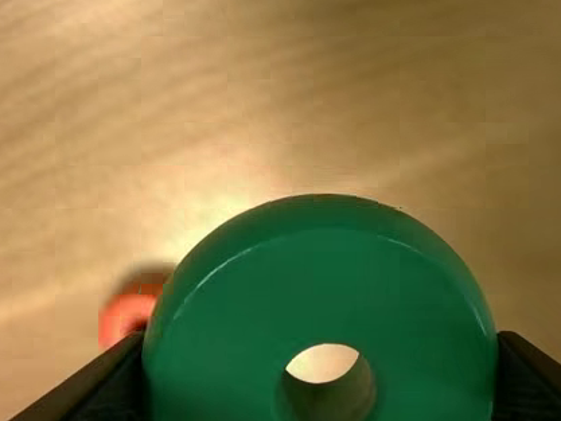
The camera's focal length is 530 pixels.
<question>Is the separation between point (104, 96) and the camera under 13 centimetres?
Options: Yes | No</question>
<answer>No</answer>
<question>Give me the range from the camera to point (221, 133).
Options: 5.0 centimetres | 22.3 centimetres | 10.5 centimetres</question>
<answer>22.3 centimetres</answer>
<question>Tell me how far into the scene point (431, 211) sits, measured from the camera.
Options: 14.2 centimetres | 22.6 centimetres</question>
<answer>22.6 centimetres</answer>
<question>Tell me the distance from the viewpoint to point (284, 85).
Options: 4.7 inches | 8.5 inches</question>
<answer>8.5 inches</answer>
